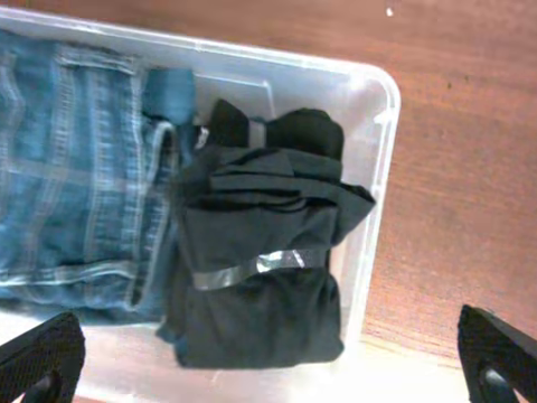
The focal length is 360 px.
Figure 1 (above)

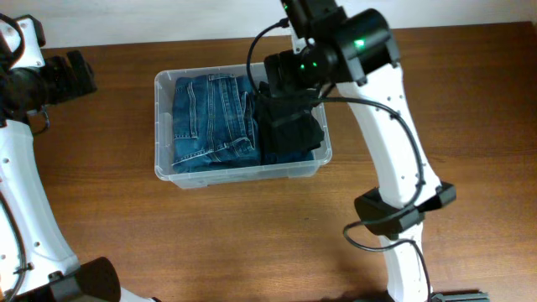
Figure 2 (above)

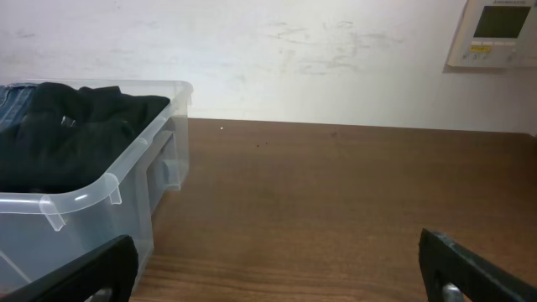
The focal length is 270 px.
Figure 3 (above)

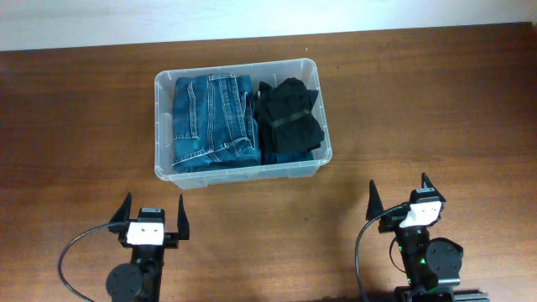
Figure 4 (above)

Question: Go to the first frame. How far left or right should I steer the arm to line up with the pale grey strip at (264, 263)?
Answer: Right: 0.006 metres.

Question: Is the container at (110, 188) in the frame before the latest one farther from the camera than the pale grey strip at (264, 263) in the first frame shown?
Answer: No.

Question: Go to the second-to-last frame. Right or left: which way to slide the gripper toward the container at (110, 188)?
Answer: Left.

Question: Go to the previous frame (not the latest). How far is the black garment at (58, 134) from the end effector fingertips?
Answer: 0.235 metres.

